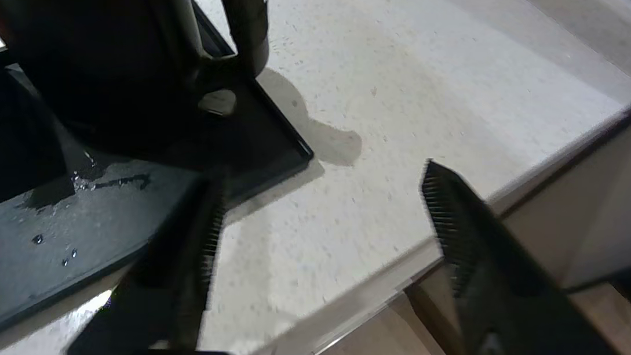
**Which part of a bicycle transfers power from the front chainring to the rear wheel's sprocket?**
The chain

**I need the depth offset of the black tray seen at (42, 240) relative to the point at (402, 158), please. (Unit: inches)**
about -2.8 inches

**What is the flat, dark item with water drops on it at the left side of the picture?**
A black tray

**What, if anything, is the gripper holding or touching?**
The gripper isn't holding anything.

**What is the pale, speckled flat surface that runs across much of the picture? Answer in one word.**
Countertop

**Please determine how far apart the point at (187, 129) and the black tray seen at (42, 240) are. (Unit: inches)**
about 5.2 inches

